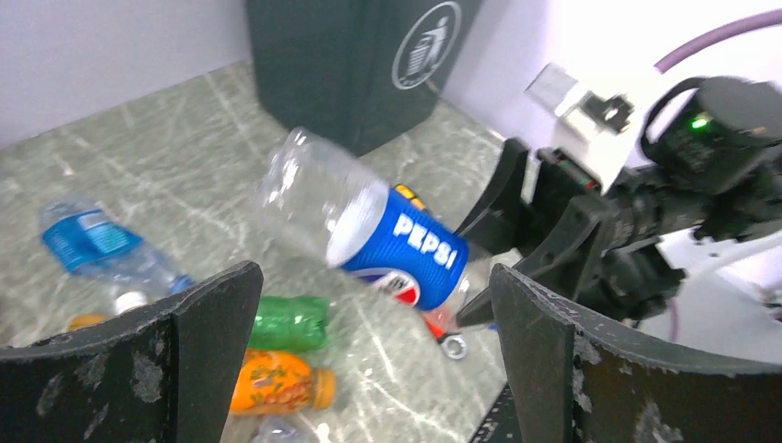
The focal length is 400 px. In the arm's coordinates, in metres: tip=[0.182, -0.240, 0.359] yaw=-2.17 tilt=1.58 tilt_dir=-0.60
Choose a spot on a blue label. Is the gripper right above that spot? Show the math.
Blue label: at (408, 262)
Spot straight below the gripper: below the picture
Offset right in the picture ≈ 0.034 m
Offset up in the picture ≈ 0.057 m
Picture right, in the arm's axes = (cos(yaw), sin(yaw)) = (cos(-2.17), sin(-2.17)) = (-0.564, -0.826)
Picture up, in the arm's axes = (-sin(yaw), cos(yaw)) = (0.826, -0.564)
Move = offset right × picture right + offset up × picture up = 0.034 × (-0.564, -0.826) + 0.057 × (0.826, -0.564) = (0.028, -0.060) m
Goal = tip + move = (0.182, -0.240) + (0.028, -0.060) = (0.210, -0.300) m
Length of the move = √(0.028² + (-0.060)²) = 0.066 m
Lined up (within 0.02 m)? 0.066 ≥ 0.02, so no
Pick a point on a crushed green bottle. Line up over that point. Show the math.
Crushed green bottle: at (291, 318)
Spot straight below the gripper: below the picture
Offset right in the picture ≈ -0.038 m
Offset up in the picture ≈ 0.111 m
Picture right, in the arm's axes = (cos(yaw), sin(yaw)) = (cos(-2.17), sin(-2.17)) = (-0.564, -0.826)
Picture up, in the arm's axes = (-sin(yaw), cos(yaw)) = (0.826, -0.564)
Move = offset right × picture right + offset up × picture up = -0.038 × (-0.564, -0.826) + 0.111 × (0.826, -0.564) = (0.113, -0.031) m
Goal = tip + move = (0.182, -0.240) + (0.113, -0.031) = (0.295, -0.271) m
Length of the move = √(0.113² + (-0.031)²) = 0.117 m
Lined up to begin with (within 0.02 m)? 0.117 ≥ 0.02, so no
